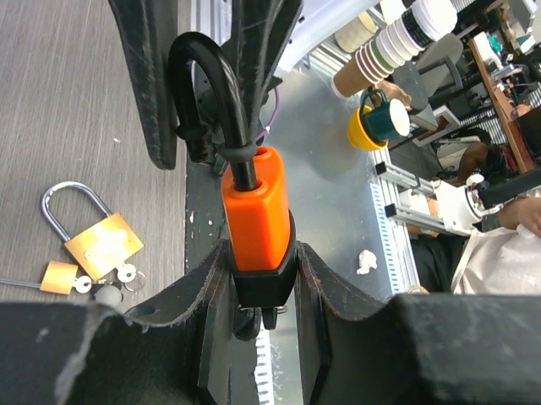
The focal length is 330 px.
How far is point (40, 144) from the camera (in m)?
0.363
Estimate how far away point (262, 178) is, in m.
0.101
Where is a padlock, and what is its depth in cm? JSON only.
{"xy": [102, 248], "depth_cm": 35.2}
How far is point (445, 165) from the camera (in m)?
3.519
